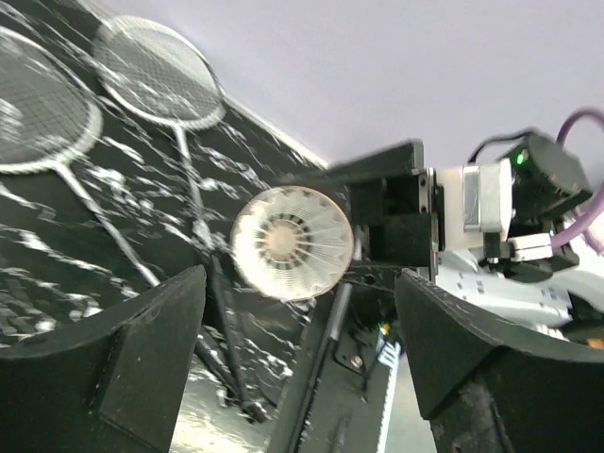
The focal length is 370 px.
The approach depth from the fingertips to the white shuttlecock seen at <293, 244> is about 63 mm.
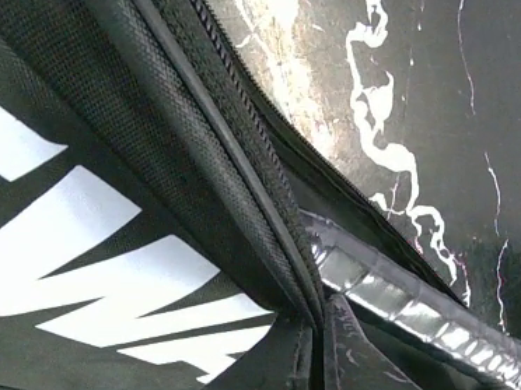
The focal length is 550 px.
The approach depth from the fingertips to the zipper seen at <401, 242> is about 81 mm.
